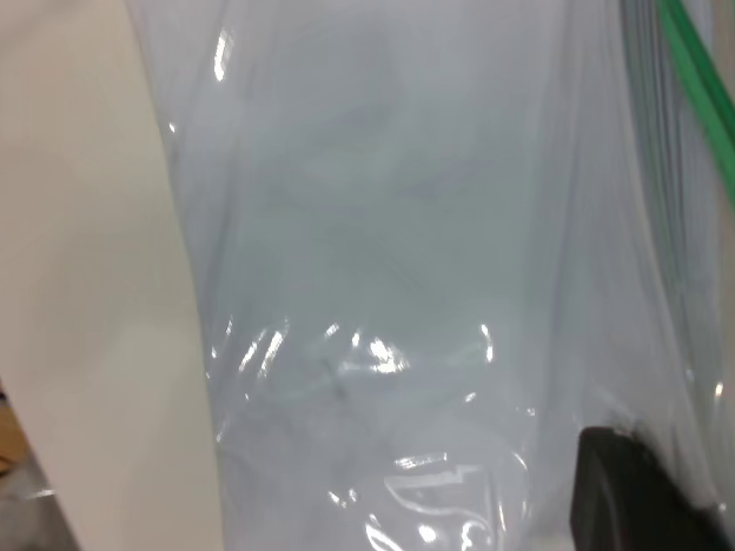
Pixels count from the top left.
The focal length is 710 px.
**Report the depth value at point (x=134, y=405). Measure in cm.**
30.0 cm.

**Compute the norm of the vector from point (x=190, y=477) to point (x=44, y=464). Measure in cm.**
8.9 cm.

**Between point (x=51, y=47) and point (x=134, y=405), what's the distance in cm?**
16.5 cm.

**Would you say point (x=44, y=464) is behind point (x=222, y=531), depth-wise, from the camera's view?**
Yes.

